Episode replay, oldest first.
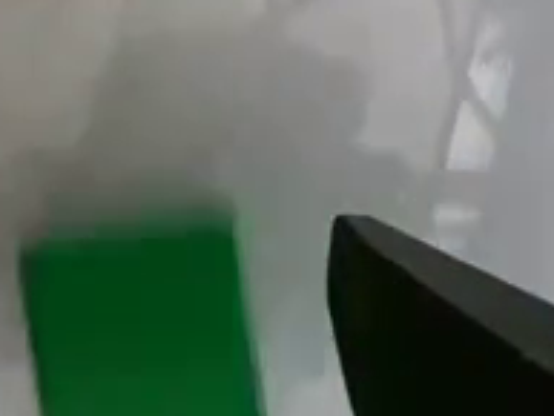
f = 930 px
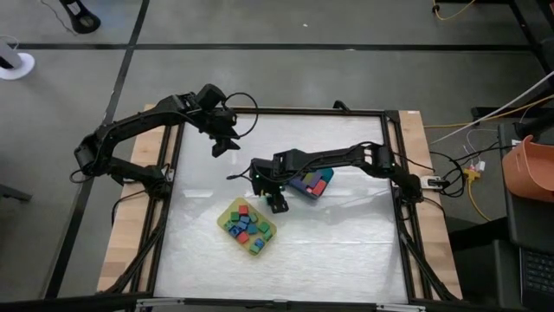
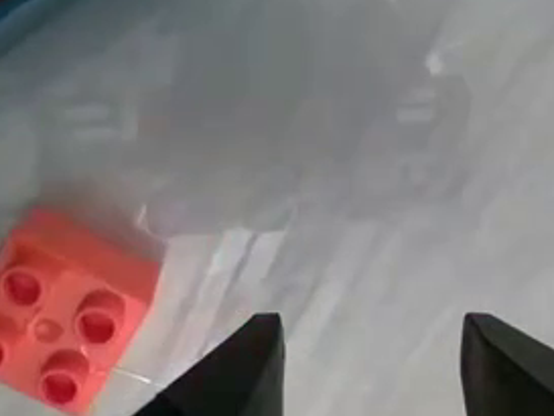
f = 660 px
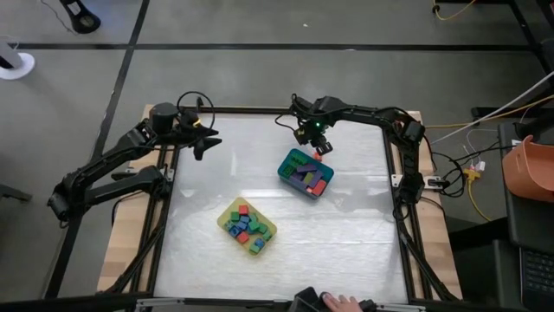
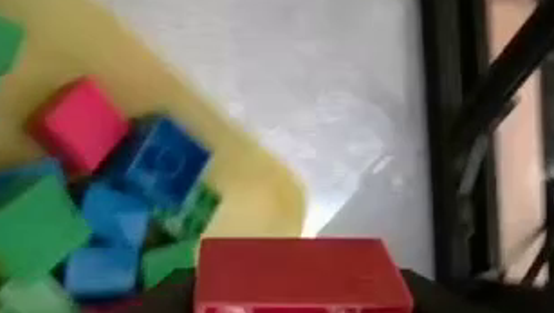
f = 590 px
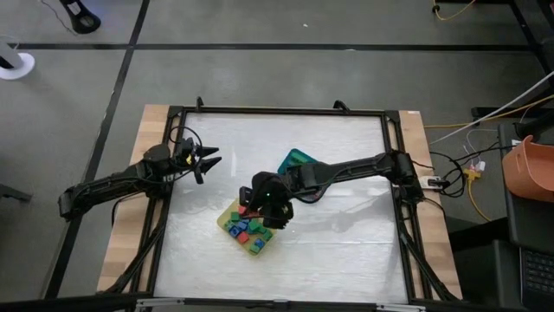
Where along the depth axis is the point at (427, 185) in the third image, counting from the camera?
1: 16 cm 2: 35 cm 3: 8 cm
1: 16 cm
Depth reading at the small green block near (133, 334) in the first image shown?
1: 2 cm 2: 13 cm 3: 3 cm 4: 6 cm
2: 13 cm
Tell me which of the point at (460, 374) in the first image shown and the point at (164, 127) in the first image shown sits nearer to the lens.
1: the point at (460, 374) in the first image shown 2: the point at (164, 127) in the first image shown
1: the point at (460, 374) in the first image shown
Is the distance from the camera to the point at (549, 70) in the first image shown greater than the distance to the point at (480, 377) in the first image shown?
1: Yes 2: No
1: Yes
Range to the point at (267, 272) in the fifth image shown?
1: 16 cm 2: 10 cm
2: 10 cm
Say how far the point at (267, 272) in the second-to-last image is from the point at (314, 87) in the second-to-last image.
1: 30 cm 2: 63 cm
1: 30 cm
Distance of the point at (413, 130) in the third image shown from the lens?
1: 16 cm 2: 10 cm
1: 16 cm
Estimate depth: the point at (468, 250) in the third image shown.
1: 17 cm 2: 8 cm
1: 17 cm
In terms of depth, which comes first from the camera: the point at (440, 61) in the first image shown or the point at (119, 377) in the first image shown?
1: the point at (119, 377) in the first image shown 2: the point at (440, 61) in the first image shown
1: the point at (119, 377) in the first image shown
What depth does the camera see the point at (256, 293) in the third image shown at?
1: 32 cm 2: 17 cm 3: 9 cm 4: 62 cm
2: 17 cm
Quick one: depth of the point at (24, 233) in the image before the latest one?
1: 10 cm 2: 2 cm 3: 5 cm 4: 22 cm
4: 22 cm
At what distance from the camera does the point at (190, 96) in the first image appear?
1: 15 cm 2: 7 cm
1: 15 cm
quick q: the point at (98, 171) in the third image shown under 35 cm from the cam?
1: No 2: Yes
2: Yes
